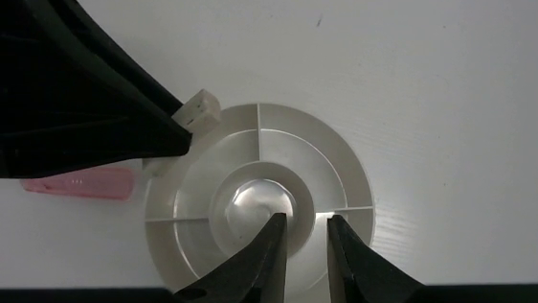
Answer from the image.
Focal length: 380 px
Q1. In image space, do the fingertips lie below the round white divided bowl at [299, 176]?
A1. yes

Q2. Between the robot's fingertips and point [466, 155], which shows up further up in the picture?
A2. point [466, 155]

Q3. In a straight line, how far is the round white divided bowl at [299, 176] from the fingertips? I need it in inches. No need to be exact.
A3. approx. 3 inches

